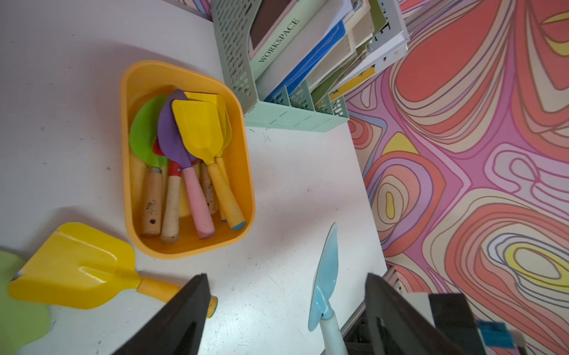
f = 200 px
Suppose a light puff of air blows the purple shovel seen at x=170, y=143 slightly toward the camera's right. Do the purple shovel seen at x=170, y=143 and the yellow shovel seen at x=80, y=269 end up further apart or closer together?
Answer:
further apart
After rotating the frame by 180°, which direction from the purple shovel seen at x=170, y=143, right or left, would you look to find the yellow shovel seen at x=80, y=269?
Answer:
right
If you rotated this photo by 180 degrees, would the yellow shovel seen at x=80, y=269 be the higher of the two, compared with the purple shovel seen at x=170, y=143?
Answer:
yes
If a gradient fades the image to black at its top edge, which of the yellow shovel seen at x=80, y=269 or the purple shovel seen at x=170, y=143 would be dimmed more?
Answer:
the purple shovel
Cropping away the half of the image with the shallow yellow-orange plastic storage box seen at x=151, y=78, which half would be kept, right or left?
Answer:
right
